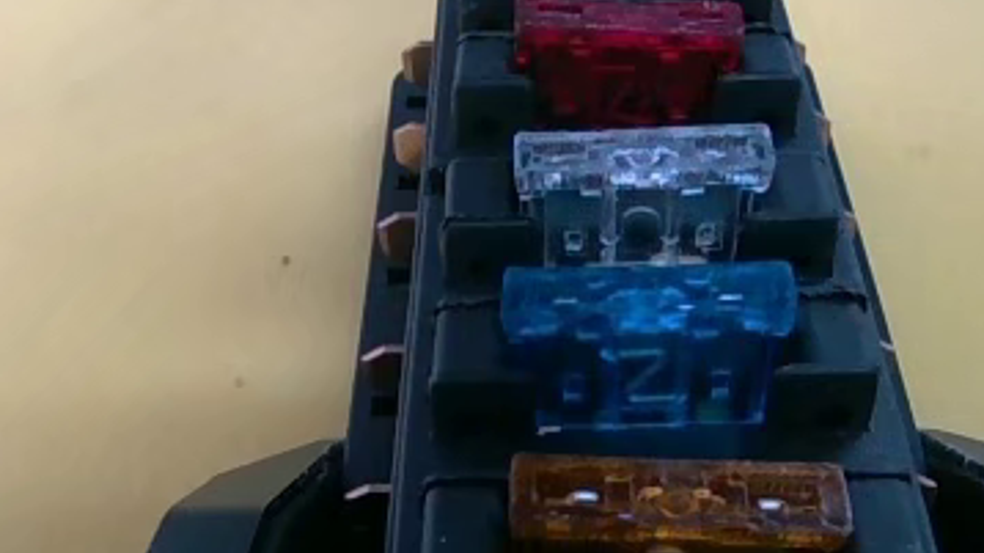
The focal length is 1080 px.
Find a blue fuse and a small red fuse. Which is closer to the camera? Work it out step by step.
Blue fuse: at (625, 345), depth: about 7.5 cm
Small red fuse: at (608, 59), depth: about 10.5 cm
Comparison: 7.5 < 10.5
Closer: blue fuse
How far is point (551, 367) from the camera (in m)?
0.076
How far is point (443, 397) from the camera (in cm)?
7.6
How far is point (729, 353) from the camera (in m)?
0.075
